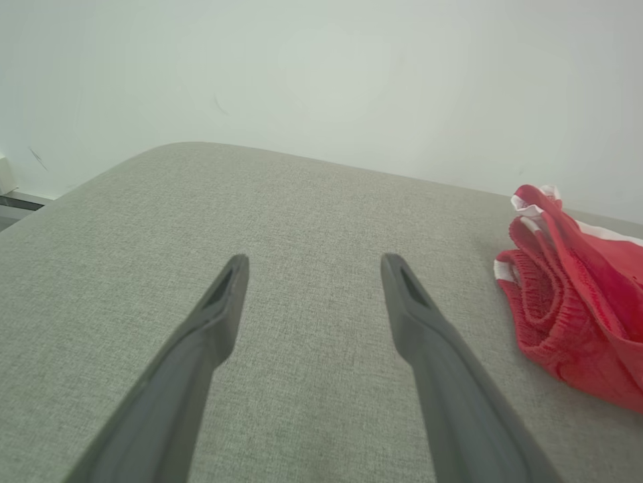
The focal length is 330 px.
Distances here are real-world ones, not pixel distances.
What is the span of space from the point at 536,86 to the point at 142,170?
2.011 ft

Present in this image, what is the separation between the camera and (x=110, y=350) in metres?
0.186

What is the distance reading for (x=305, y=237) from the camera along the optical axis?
29.2 centimetres

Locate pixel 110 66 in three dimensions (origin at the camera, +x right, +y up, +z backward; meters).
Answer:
(-0.406, 0.337, -0.608)

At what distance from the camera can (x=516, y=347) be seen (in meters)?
0.222

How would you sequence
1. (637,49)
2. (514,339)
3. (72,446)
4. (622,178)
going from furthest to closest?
1. (622,178)
2. (637,49)
3. (514,339)
4. (72,446)

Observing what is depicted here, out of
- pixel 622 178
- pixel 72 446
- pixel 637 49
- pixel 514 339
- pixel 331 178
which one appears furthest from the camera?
pixel 622 178

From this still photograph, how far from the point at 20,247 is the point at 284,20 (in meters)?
0.505

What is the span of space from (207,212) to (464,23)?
0.495 m

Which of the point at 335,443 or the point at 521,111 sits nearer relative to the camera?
the point at 335,443

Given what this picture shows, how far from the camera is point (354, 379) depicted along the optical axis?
0.633ft

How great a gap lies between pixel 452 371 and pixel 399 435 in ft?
0.422

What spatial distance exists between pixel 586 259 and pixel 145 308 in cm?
29.3

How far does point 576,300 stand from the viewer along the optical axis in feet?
0.631

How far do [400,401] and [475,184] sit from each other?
546mm

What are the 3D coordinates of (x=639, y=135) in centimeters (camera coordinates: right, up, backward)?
(54.1, 18.1, -54.9)

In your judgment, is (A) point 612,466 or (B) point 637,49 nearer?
(A) point 612,466

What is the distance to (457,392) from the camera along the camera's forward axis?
65mm

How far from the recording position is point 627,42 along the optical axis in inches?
19.31

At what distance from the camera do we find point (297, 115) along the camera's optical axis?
2.004 feet

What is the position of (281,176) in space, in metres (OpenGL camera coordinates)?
(-0.049, 0.080, -0.401)

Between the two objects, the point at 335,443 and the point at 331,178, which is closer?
the point at 335,443

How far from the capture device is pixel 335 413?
176 mm
